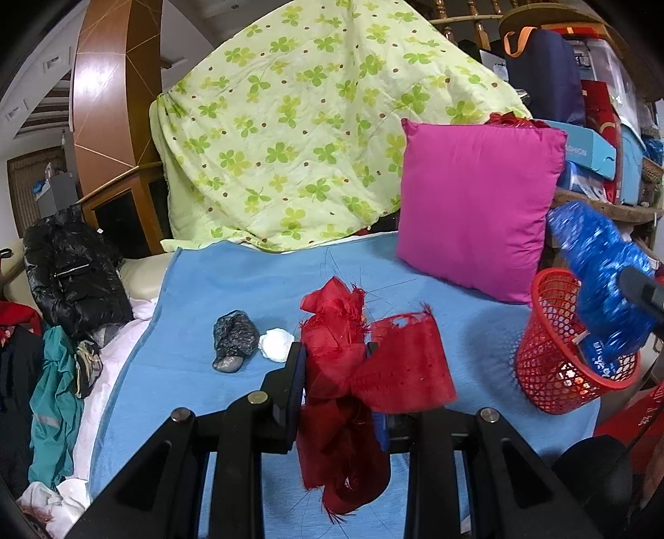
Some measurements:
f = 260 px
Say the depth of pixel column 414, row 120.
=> 0.636 m
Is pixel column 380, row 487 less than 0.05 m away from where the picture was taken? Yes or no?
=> no
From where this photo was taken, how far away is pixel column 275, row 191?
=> 0.960 m
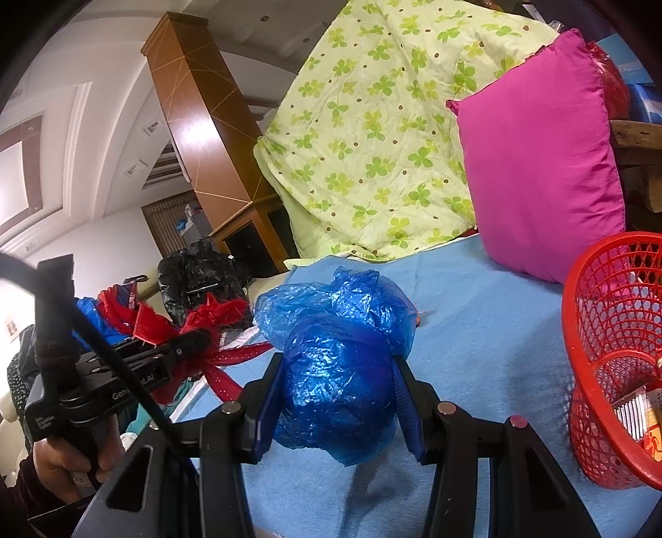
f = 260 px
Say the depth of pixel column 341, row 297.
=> 0.130 m
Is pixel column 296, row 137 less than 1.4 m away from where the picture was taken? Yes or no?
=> yes
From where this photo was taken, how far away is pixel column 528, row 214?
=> 0.281 m
